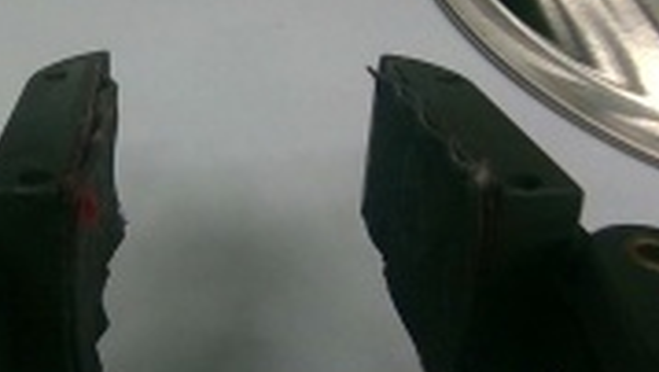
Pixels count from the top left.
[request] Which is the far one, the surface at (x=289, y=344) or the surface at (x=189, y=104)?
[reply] surface at (x=189, y=104)
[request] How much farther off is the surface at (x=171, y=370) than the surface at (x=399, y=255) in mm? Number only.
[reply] 24
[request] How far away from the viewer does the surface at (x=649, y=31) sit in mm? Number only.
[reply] 170
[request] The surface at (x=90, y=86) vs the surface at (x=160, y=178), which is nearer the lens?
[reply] surface at (x=90, y=86)
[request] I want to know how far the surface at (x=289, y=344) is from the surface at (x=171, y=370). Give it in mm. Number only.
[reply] 18
